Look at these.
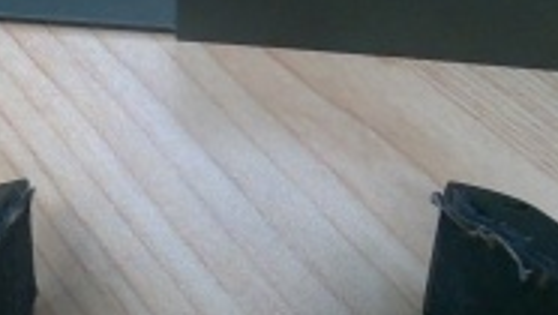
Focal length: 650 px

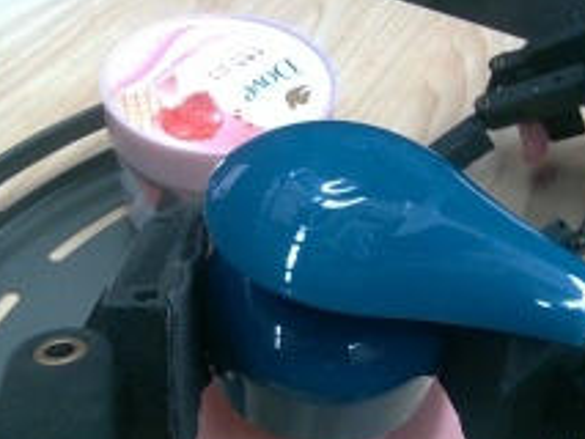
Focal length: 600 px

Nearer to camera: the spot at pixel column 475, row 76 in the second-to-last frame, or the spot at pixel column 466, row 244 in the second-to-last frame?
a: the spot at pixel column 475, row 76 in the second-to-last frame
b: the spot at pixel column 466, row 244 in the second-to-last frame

b

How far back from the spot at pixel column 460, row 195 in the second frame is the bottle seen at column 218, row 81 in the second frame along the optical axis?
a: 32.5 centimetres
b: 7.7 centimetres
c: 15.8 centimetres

c

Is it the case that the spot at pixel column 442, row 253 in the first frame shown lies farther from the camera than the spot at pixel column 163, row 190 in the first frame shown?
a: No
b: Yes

a

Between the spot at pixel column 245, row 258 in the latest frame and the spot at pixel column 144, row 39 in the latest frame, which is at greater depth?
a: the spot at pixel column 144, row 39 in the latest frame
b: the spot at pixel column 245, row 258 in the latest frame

a

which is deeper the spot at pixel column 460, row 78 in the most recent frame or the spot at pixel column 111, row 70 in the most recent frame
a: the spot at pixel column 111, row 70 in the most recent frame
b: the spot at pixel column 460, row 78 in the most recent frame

b

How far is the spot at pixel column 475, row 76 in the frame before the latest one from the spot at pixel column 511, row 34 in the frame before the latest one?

1.0 centimetres.

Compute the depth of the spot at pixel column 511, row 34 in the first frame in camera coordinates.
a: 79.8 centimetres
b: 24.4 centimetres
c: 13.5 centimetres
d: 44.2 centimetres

c

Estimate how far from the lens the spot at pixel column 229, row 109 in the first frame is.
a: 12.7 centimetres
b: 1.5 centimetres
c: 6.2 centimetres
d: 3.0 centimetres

a

